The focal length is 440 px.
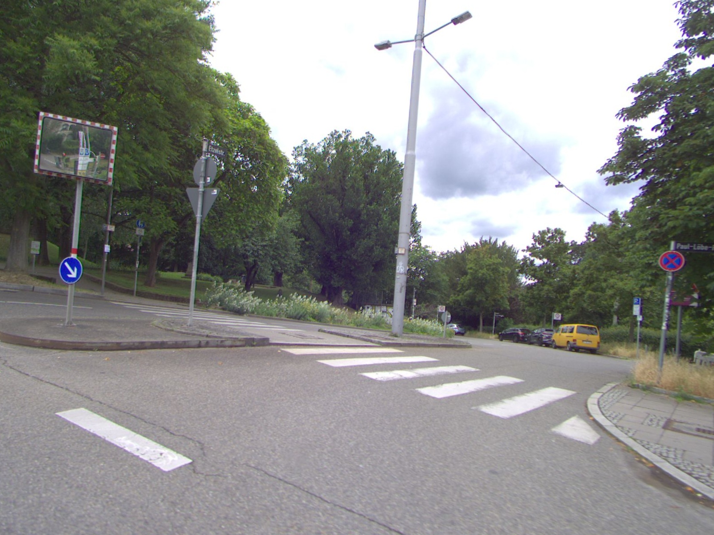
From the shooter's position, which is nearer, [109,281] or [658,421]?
[658,421]

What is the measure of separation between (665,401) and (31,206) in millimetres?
16998

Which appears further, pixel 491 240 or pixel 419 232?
pixel 491 240

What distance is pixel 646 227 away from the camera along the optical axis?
34.6 feet

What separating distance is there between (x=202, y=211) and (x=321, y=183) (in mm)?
25316

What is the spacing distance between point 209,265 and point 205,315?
12190 millimetres

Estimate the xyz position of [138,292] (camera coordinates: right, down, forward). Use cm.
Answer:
(-1035, 115, 2031)

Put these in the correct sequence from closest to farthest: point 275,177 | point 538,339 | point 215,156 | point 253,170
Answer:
point 215,156, point 253,170, point 275,177, point 538,339

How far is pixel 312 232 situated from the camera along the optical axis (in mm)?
40010

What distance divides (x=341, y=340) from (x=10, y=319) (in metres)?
7.12

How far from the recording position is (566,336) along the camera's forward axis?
3233cm

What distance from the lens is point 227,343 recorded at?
25.8ft

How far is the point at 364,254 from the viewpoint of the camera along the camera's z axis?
3300 centimetres

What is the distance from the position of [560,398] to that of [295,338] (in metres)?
5.76

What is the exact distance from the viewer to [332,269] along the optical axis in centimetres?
3615

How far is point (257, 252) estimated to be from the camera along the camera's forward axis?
27.9 m

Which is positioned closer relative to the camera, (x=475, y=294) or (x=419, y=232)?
(x=419, y=232)

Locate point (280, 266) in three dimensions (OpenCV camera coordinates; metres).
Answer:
(-5.06, -0.03, 28.92)

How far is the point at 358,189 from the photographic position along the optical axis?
32.4 metres

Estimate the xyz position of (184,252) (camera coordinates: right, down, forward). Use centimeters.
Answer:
(-1023, -88, 2565)

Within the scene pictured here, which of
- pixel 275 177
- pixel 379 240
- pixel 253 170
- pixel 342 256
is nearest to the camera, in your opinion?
pixel 253 170

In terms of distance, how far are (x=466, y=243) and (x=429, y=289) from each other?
63.1 feet

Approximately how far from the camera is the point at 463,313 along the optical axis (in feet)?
210
